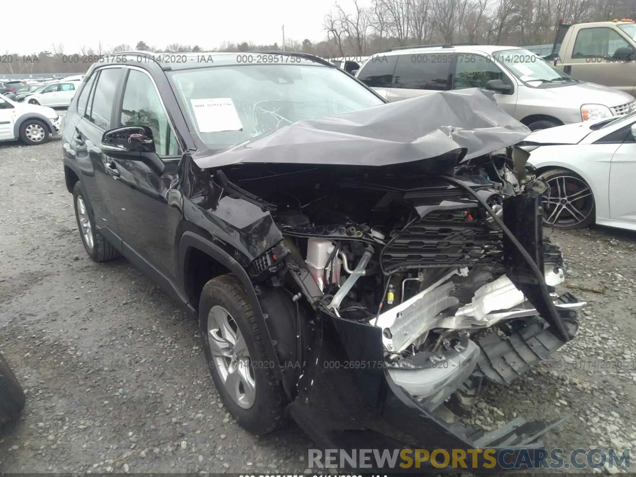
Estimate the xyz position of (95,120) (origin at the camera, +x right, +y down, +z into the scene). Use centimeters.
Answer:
(-191, -101, 403)

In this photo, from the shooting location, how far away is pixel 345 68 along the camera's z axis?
26.7 feet

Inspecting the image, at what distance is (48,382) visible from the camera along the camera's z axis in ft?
9.89

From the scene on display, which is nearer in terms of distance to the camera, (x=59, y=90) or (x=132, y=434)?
(x=132, y=434)

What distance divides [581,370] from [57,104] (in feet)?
81.9

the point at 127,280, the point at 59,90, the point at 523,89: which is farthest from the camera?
the point at 59,90

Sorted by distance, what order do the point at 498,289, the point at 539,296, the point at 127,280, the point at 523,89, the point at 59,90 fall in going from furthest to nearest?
the point at 59,90
the point at 523,89
the point at 127,280
the point at 498,289
the point at 539,296

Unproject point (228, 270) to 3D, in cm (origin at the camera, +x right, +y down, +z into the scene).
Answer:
(-49, 18, 258)

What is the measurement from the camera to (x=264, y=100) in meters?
3.15

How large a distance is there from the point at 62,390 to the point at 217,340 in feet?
3.85

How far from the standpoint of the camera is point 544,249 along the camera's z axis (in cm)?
253

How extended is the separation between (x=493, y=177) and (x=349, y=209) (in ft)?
2.98

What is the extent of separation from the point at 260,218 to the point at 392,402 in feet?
3.09

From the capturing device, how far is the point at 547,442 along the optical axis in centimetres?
237

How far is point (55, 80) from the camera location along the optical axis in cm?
2505

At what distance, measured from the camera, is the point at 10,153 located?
485 inches

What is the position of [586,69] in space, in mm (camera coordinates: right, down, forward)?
(5442, -3419, 9565)

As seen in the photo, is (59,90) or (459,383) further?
(59,90)

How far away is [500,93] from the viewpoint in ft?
24.1

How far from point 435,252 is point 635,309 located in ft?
7.88

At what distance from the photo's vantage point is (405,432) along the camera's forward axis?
1803 millimetres

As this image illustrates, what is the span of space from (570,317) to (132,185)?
2.78 meters

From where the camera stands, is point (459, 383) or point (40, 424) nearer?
point (459, 383)
